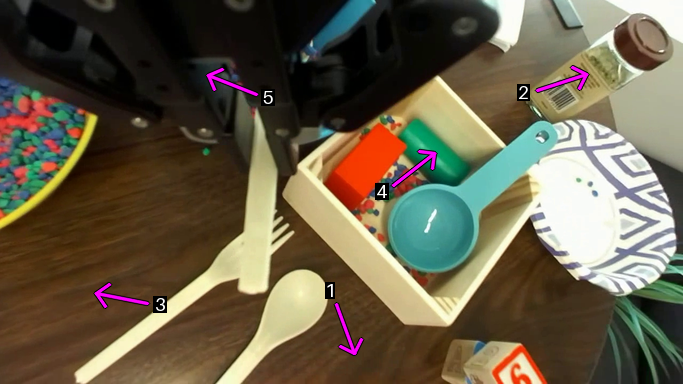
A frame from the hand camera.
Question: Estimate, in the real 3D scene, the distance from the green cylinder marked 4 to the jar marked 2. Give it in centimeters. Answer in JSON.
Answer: {"answer_cm": 14.7}

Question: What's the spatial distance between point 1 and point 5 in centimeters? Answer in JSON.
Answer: {"answer_cm": 22.1}

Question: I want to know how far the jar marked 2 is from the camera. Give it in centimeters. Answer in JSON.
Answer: {"answer_cm": 32.4}

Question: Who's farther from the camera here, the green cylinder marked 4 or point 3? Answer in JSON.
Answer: {"answer": "green cylinder marked 4"}

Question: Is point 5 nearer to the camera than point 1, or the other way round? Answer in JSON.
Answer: {"answer": "point 5"}

